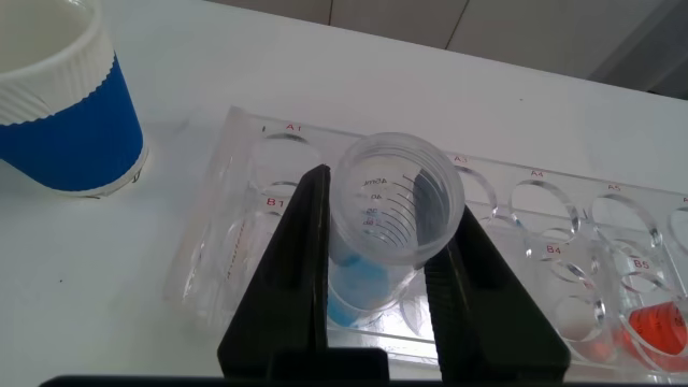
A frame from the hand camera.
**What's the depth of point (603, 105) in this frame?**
I'd say 10.8 in.

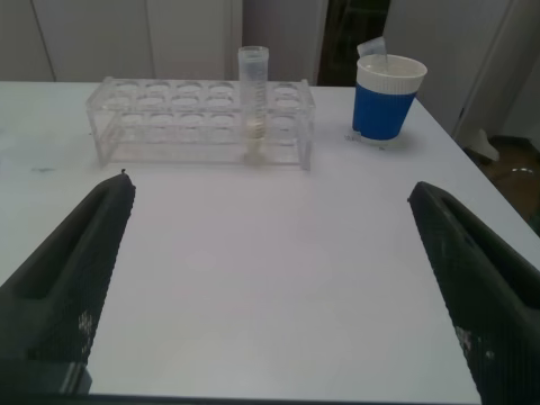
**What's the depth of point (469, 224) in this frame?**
I'd say 4.0 in.

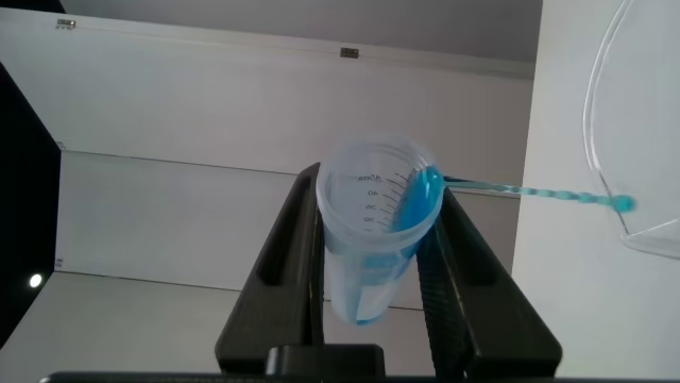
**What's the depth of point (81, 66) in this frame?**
I'd say 34.8 in.

